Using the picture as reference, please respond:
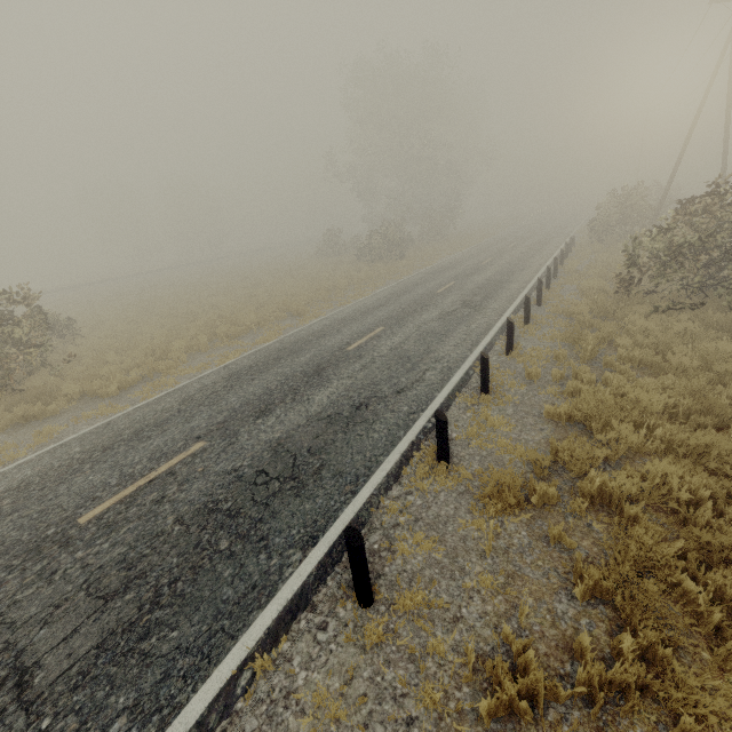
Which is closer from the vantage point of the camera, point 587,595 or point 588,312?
point 587,595

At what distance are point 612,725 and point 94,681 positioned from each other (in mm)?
4711

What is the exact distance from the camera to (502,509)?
5074 mm

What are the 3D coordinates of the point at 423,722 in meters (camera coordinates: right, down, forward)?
(0.49, 3.02, 3.11)

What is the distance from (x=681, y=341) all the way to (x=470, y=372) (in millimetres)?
5207

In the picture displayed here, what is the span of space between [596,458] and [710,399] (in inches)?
114

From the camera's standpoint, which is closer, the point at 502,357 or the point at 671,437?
the point at 671,437

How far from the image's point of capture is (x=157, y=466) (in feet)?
22.0

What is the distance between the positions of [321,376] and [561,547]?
21.2 feet

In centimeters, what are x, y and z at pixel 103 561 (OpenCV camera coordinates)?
(-348, 258, 485)

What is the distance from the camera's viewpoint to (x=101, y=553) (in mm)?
4980

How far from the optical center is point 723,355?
778 cm

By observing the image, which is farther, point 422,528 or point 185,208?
point 185,208

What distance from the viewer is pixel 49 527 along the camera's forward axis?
5.55 metres

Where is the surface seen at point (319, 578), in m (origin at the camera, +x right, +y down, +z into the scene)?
(-0.56, 2.58, 4.45)

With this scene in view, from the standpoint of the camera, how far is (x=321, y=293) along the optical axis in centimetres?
1912

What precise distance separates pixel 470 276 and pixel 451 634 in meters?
17.9

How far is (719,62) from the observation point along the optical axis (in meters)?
19.7

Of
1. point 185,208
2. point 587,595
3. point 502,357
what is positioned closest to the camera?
point 587,595

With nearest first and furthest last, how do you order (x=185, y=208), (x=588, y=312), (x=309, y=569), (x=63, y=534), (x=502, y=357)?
(x=309, y=569)
(x=63, y=534)
(x=502, y=357)
(x=588, y=312)
(x=185, y=208)
